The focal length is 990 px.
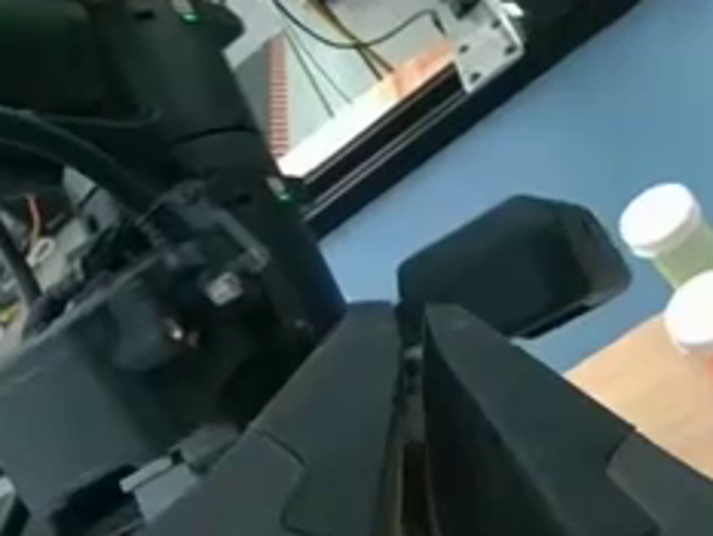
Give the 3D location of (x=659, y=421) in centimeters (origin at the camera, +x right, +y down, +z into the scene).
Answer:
(10.7, 5.4, 36.3)

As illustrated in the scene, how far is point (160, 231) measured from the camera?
218 millimetres

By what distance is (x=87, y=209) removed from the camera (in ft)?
0.735

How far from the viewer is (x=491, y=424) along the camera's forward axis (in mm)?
77

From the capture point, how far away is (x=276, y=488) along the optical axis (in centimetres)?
6.6

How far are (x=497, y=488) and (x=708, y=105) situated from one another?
0.500 m

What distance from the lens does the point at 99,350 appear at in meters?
0.194

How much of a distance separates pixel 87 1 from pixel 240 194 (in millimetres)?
65

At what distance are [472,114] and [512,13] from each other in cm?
7.6

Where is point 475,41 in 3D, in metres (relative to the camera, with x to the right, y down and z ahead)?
(0.086, -0.166, 0.716)

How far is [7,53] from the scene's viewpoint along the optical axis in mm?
217

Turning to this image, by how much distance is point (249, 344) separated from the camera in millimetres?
224

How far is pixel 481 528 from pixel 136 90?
0.639ft

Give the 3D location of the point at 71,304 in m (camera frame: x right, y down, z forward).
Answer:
(-0.061, 0.008, 0.212)

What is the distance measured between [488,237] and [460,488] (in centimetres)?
13.6

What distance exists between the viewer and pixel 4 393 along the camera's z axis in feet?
0.659

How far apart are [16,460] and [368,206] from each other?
21.16 inches

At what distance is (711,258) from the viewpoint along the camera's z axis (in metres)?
0.333
